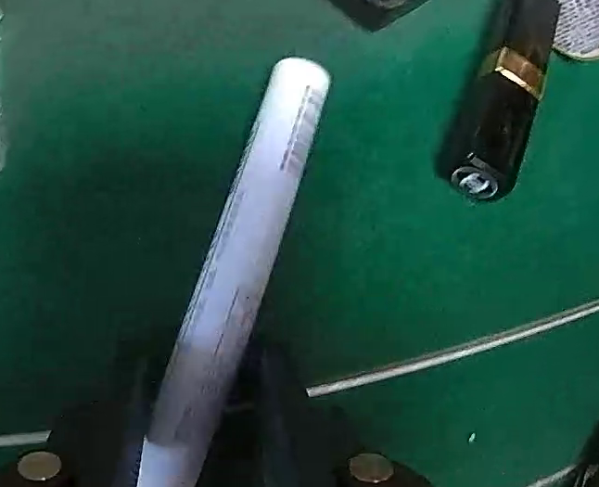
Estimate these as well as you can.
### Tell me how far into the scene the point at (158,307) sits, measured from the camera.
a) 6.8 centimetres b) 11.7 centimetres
b) 11.7 centimetres

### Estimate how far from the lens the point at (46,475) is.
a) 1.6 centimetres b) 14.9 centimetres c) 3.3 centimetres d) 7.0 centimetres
d) 7.0 centimetres

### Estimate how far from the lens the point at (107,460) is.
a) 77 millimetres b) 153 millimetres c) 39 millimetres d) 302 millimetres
a) 77 millimetres

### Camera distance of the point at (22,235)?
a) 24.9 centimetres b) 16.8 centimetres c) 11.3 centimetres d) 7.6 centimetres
c) 11.3 centimetres

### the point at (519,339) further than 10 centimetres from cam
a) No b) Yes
b) Yes

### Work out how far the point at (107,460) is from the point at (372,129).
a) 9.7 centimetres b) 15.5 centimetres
a) 9.7 centimetres

